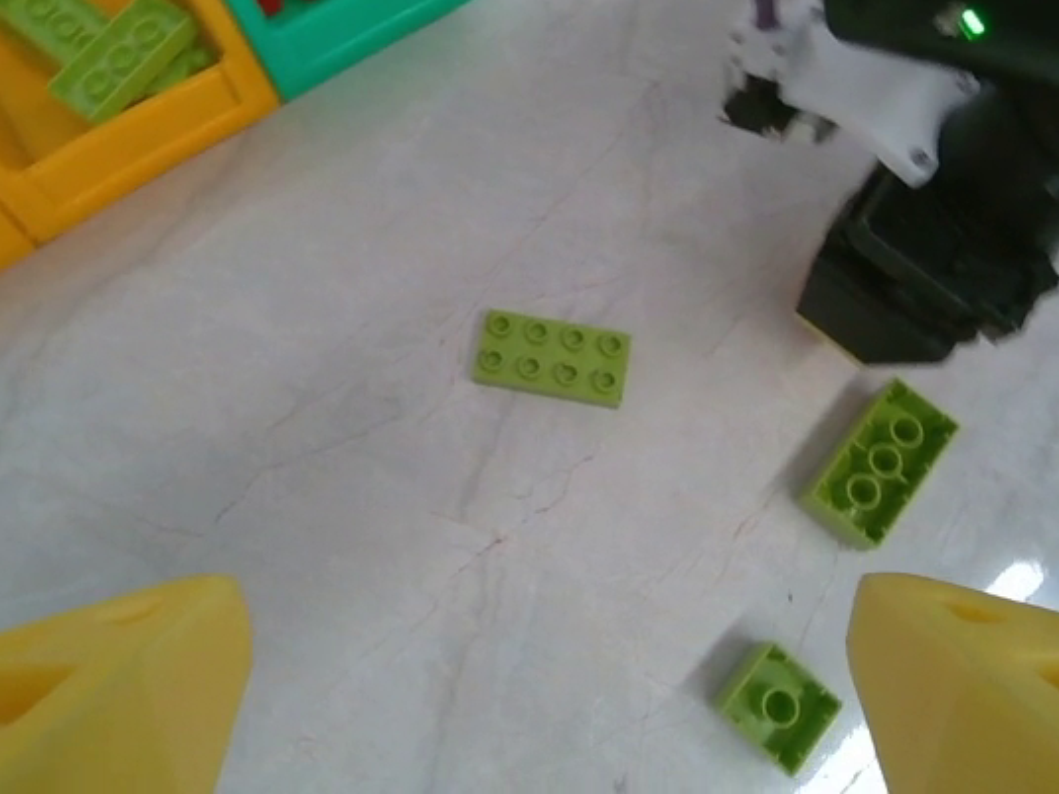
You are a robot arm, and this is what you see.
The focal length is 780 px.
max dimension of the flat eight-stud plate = 6.5 cm
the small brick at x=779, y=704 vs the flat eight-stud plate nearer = the small brick
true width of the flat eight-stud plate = 3.3 cm
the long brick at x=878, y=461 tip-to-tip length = 6.7 cm
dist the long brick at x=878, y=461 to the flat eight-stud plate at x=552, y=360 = 13.9 cm
